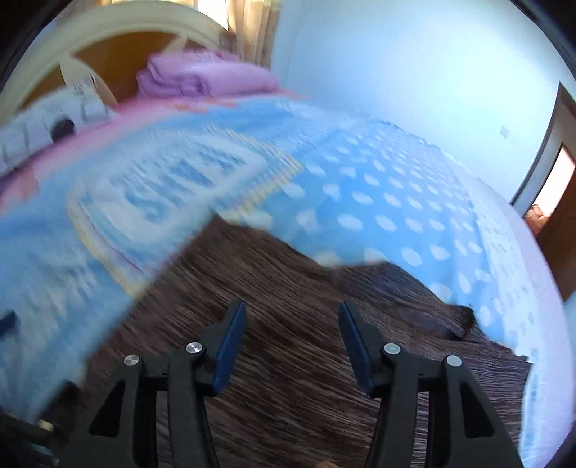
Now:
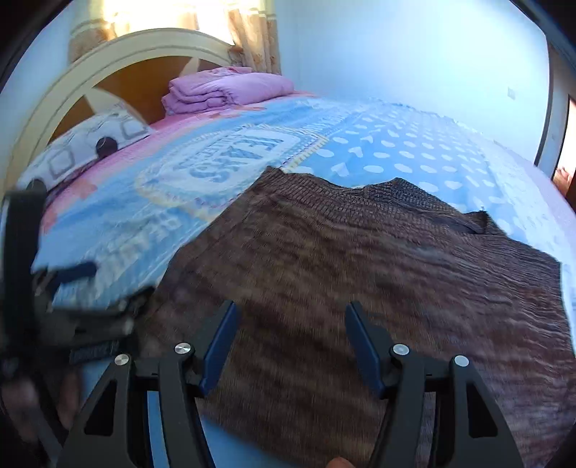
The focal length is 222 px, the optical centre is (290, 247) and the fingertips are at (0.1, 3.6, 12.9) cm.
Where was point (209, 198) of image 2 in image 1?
[136, 250]
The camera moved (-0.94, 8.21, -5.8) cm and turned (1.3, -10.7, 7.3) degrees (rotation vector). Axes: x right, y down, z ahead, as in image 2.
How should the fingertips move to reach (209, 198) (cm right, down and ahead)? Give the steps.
Same point in image 1: (136, 250)
Lens distortion: too large to triangulate
Depth: about 25.0 cm
Right of the camera: about -9.8 cm
Down from the camera: about -5.9 cm
Offset = (right, down, depth) - fingertips = (-9.8, -5.9, 25.0) - (0.1, 3.6, 12.9) = (-9.9, -9.5, 12.1) cm
If I closed now, would that point be between the fingertips? no
